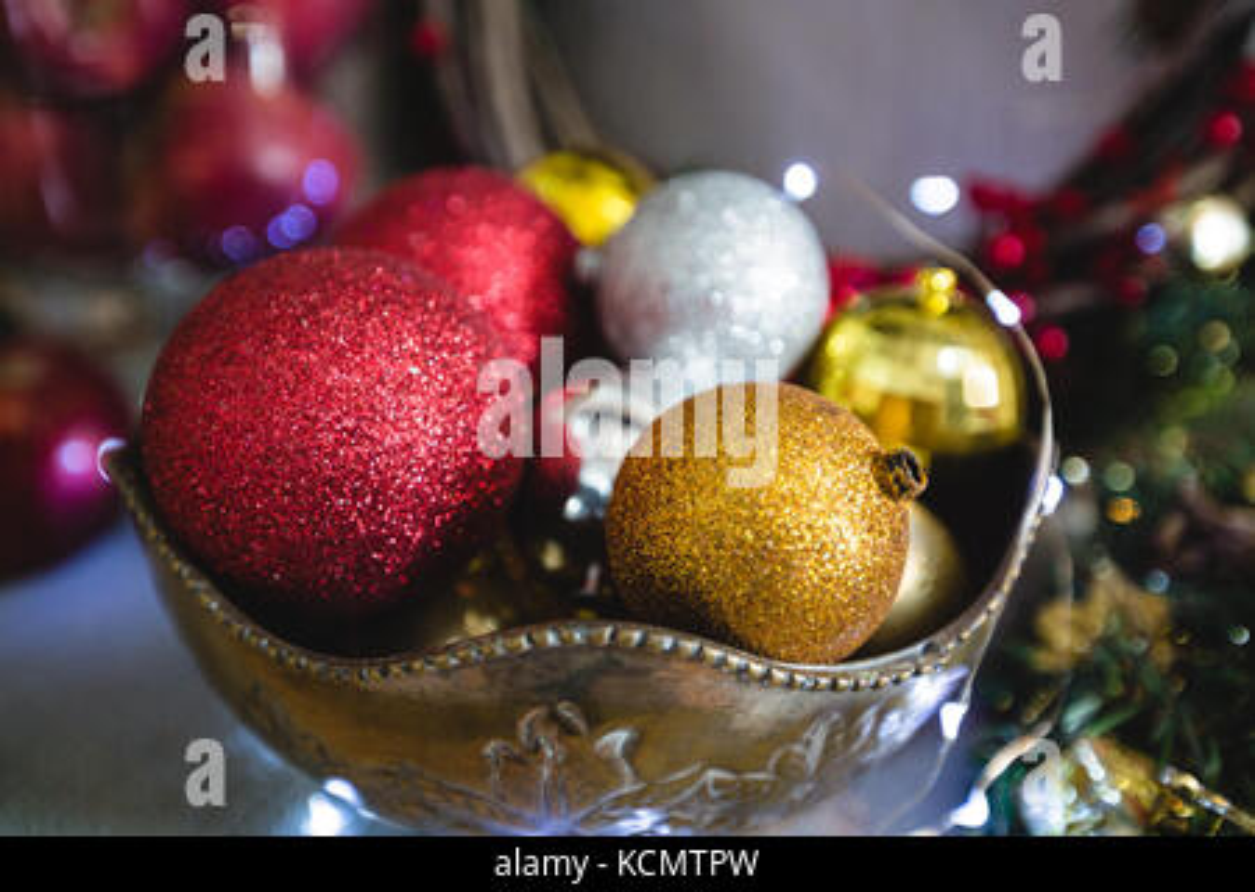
What's the range from the camera to the silver glitter bauble seen at column 715, row 280 (cm)? A rough figure will do. Return JSON. -> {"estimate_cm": 36}
the silver glitter bauble seen at column 715, row 280, width
(Unit: cm) A rough figure will do. Return JSON. -> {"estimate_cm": 6}
I'm curious how wide the gold glitter bauble seen at column 762, row 522 is. (Unit: cm) A rough figure will do. Return JSON. -> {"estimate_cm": 6}
With the gripper opened to 4 centimeters, will the red glitter bauble seen at column 327, row 430 fit between the fingers? Return JSON. -> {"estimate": false}
